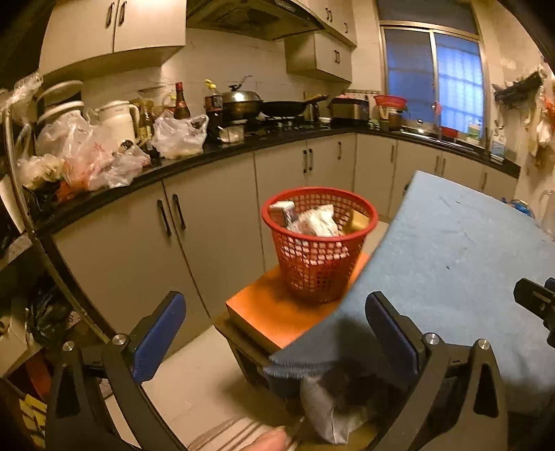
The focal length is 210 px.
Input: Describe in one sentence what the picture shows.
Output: A kitchen with pale cabinets and a dark, curving countertop holding cookware and plastic bags, with a gripper's jaws in front and a red plastic basket beside a table covered in greyish-blue cloth.
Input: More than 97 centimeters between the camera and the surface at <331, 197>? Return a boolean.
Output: false
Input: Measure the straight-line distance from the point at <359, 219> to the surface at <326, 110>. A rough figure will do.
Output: 193 centimeters
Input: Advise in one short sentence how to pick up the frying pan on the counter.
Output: Grip it firmly by its long handle and keep it level while lifting.
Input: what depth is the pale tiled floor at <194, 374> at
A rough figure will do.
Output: 74 centimeters
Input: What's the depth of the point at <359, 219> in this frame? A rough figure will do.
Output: 35 centimeters
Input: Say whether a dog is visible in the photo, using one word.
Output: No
